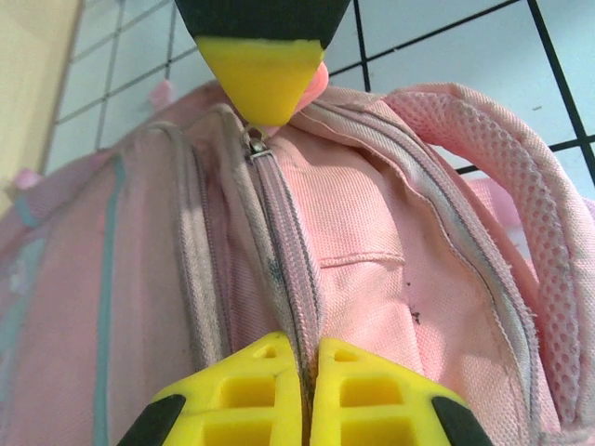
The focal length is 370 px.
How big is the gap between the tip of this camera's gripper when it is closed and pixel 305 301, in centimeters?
1.5

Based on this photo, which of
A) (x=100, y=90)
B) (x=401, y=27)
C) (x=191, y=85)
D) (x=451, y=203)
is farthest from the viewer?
(x=100, y=90)

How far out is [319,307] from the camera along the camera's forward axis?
95 millimetres

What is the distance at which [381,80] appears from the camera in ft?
0.80

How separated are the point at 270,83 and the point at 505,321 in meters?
0.10

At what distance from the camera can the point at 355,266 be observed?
0.11 meters

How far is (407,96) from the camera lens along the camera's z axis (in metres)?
0.15

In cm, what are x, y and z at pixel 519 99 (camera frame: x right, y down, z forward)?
(12.1, -6.8, 19.7)

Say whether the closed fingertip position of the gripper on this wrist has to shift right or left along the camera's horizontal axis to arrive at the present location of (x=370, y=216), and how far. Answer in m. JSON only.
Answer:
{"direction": "right", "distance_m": 0.023}

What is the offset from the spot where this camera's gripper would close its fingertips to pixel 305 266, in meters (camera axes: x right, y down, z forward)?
(0.001, -0.023, 0.006)

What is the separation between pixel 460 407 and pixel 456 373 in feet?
0.16

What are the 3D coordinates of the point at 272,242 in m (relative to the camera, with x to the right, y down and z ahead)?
(-0.007, 0.005, 0.105)

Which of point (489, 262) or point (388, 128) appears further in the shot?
point (388, 128)

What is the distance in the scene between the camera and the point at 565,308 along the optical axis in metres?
0.10

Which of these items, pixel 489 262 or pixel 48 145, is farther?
pixel 48 145

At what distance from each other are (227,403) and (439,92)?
0.13 meters

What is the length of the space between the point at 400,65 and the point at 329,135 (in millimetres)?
137

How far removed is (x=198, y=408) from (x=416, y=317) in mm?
77

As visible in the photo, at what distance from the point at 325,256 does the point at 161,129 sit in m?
0.10

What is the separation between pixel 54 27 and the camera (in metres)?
0.53

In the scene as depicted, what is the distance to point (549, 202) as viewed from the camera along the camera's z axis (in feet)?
0.36

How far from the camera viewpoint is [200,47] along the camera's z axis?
96 millimetres

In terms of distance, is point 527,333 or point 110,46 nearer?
point 527,333

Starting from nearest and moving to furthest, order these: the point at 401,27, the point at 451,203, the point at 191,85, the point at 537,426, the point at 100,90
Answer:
the point at 537,426 → the point at 451,203 → the point at 401,27 → the point at 191,85 → the point at 100,90

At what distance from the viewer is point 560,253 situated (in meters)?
0.10

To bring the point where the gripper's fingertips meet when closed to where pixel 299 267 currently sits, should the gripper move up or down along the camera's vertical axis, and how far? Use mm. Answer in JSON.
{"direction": "up", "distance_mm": 23}

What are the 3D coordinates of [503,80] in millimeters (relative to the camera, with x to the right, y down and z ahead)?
(116, -81, 204)
